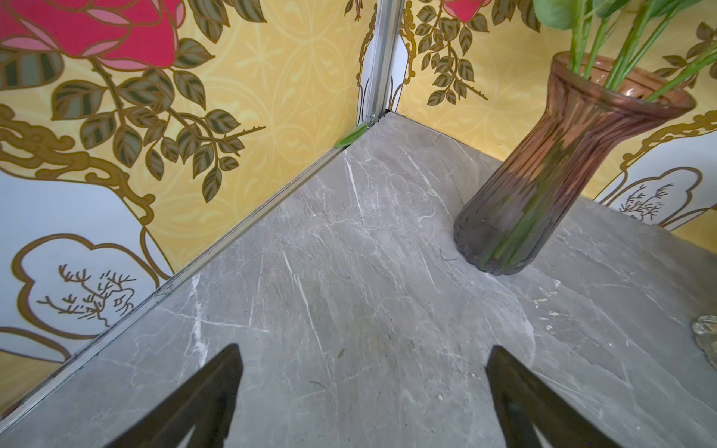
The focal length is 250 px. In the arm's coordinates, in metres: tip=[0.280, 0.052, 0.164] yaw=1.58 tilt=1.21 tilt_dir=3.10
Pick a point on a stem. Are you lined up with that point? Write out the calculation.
Stem: pixel (98, 67)
Going straight down, the gripper lands at: (339, 415)
Error right in the image ≈ -0.193 m
Error up in the image ≈ 0.172 m
Image right, in the arm's axes = (cos(yaw), sin(yaw)) = (cos(1.58), sin(1.58)) = (-0.009, 1.000)
Image up, in the arm's axes = (-sin(yaw), cos(yaw)) = (-1.000, -0.009)
Move = error right × image right + error up × image up = -0.193 × (-0.009, 1.000) + 0.172 × (-1.000, -0.009) = (-0.170, -0.195) m
New position = tip + move = (0.280, 0.052) + (-0.170, -0.195) = (0.110, -0.143) m
Distance to move = √((-0.170)² + (-0.195)²) = 0.259 m
Lined up (within 0.02 m)? 0.259 ≥ 0.02, so no
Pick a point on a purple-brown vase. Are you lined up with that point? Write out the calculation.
Purple-brown vase: pixel (506, 221)
Going straight down, the gripper lands at: (339, 415)
Error right in the image ≈ 0.169 m
Error up in the image ≈ 0.152 m
Image right, in the arm's axes = (cos(yaw), sin(yaw)) = (cos(1.58), sin(1.58)) = (-0.009, 1.000)
Image up, in the arm's axes = (-sin(yaw), cos(yaw)) = (-1.000, -0.009)
Move = error right × image right + error up × image up = 0.169 × (-0.009, 1.000) + 0.152 × (-1.000, -0.009) = (-0.154, 0.168) m
New position = tip + move = (0.280, 0.052) + (-0.154, 0.168) = (0.126, 0.220) m
Distance to move = √((-0.154)² + 0.168²) = 0.228 m
Lined up (within 0.02 m)? 0.228 ≥ 0.02, so no
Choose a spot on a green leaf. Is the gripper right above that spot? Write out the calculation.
Green leaf: pixel (98, 128)
Going straight down, the gripper lands at: (339, 415)
Error right in the image ≈ -0.206 m
Error up in the image ≈ 0.155 m
Image right, in the arm's axes = (cos(yaw), sin(yaw)) = (cos(1.58), sin(1.58)) = (-0.009, 1.000)
Image up, in the arm's axes = (-sin(yaw), cos(yaw)) = (-1.000, -0.009)
Move = error right × image right + error up × image up = -0.206 × (-0.009, 1.000) + 0.155 × (-1.000, -0.009) = (-0.153, -0.207) m
New position = tip + move = (0.280, 0.052) + (-0.153, -0.207) = (0.127, -0.155) m
Distance to move = √((-0.153)² + (-0.207)²) = 0.257 m
Lined up (within 0.02 m)? 0.257 ≥ 0.02, so no
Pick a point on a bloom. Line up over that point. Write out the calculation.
Bloom: pixel (120, 31)
Going straight down, the gripper lands at: (339, 415)
Error right in the image ≈ -0.181 m
Error up in the image ≈ 0.192 m
Image right, in the arm's axes = (cos(yaw), sin(yaw)) = (cos(1.58), sin(1.58)) = (-0.009, 1.000)
Image up, in the arm's axes = (-sin(yaw), cos(yaw)) = (-1.000, -0.009)
Move = error right × image right + error up × image up = -0.181 × (-0.009, 1.000) + 0.192 × (-1.000, -0.009) = (-0.190, -0.183) m
New position = tip + move = (0.280, 0.052) + (-0.190, -0.183) = (0.090, -0.131) m
Distance to move = √((-0.190)² + (-0.183)²) = 0.264 m
Lined up before moving (within 0.02 m)? 0.264 ≥ 0.02, so no
